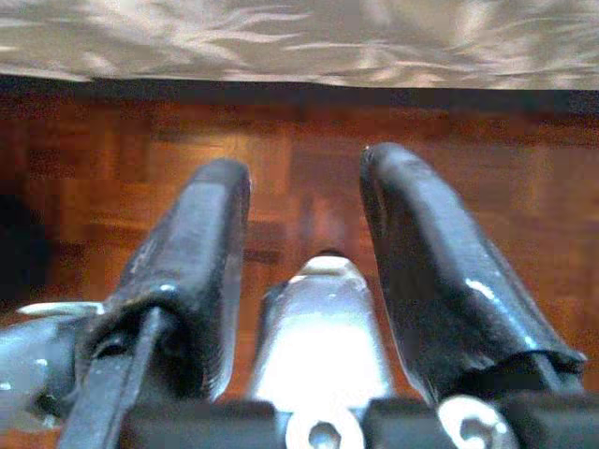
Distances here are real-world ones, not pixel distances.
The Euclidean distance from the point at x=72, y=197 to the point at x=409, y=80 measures 74.5 centimetres.
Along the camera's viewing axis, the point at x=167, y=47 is 41.8 centimetres out.
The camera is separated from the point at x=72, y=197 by 82.8 centimetres.
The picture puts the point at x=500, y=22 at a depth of 36.0 centimetres.
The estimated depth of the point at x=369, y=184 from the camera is 8.7 centimetres.
